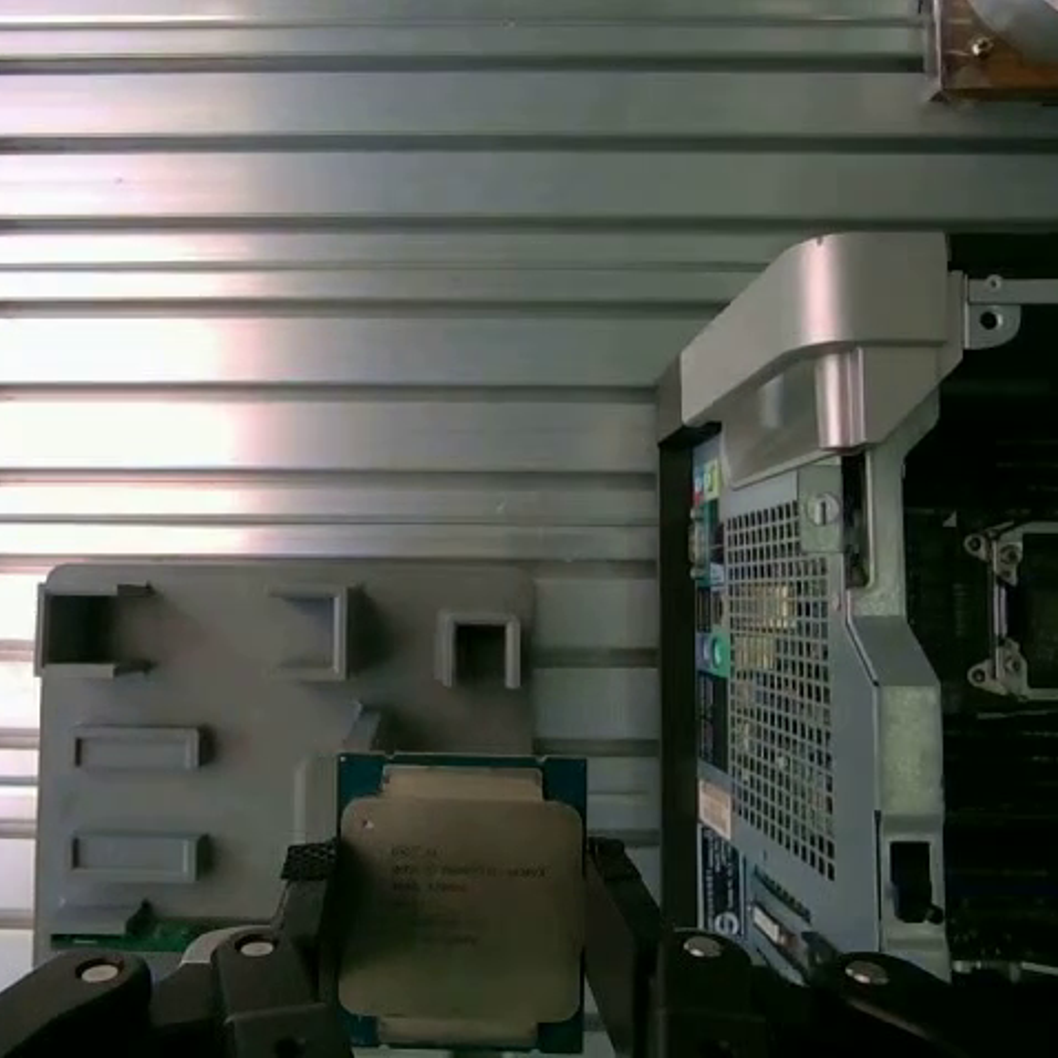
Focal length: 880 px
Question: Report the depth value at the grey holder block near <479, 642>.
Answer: 37.6 cm

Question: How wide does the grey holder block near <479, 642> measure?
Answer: 3.3 cm

